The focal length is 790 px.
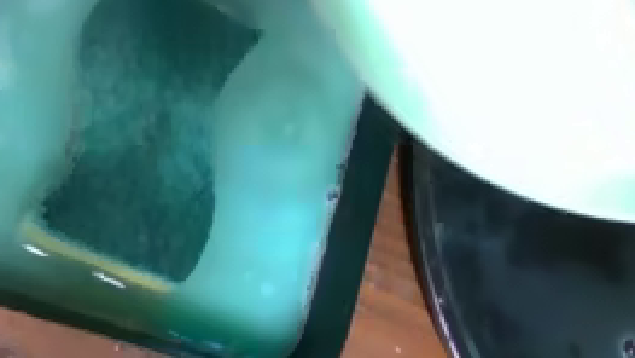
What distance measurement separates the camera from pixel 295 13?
0.356 m

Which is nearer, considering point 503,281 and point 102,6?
point 102,6

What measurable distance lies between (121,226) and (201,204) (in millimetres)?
34

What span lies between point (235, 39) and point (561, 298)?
0.647 feet

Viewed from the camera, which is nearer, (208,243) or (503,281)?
(208,243)

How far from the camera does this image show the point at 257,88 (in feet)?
1.127

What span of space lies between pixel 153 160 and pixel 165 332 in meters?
0.070

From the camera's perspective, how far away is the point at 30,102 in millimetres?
307

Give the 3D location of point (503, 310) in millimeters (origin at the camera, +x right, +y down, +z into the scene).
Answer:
(85, 61, 373)

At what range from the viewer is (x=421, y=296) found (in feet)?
1.194

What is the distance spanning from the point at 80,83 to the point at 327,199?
0.382ft

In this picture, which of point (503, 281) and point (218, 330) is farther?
point (503, 281)

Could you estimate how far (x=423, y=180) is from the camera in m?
0.365

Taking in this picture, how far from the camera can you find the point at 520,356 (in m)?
0.372

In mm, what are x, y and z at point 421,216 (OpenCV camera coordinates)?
(46, 17, 361)

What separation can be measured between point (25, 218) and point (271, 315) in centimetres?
10.8

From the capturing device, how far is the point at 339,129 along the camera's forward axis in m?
0.355

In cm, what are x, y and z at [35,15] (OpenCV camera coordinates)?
(-11.6, -6.7, 31.3)

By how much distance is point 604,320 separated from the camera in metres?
0.392

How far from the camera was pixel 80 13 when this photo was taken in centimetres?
32.0

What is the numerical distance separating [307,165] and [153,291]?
0.087 meters
